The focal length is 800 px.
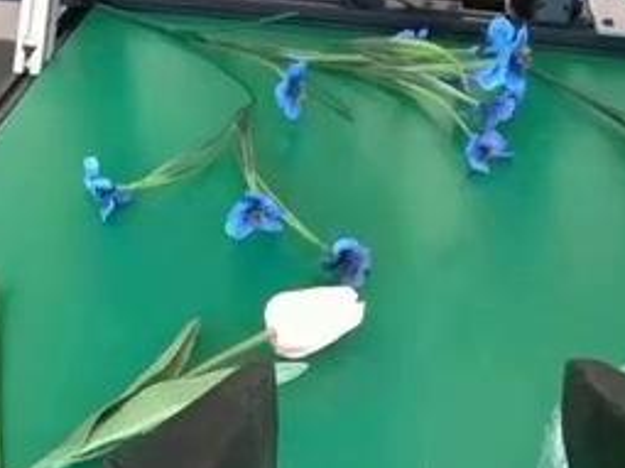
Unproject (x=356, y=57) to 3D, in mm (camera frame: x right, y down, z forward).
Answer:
(32, -127, 576)

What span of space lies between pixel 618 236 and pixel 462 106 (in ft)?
0.488

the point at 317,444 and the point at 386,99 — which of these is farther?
the point at 386,99

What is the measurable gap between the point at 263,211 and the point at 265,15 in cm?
25.1

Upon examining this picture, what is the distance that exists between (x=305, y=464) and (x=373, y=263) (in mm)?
131

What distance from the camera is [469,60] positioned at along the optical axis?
1.915ft

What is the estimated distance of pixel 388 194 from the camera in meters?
0.470

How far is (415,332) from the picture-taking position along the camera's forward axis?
0.387 m

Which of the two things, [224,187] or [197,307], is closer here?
[197,307]

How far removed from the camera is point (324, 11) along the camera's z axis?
620mm

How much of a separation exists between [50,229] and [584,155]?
329 mm

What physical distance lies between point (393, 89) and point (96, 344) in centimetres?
28.7

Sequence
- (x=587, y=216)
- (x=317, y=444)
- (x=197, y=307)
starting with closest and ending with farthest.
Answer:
(x=317, y=444) → (x=197, y=307) → (x=587, y=216)

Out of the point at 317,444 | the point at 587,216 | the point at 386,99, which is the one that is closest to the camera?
the point at 317,444

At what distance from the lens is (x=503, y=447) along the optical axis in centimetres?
33.8

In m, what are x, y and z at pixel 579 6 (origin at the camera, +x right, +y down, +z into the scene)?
(0.205, -0.174, 0.609)

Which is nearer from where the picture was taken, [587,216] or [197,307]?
[197,307]

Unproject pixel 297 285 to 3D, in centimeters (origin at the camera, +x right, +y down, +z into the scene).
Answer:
(-0.7, 2.7, 41.0)

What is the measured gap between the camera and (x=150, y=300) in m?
0.400

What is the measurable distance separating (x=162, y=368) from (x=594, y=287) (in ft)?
0.745

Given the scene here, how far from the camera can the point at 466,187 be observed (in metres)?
0.478

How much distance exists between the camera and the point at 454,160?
498 mm

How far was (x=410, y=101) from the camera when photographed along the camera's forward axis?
549 millimetres
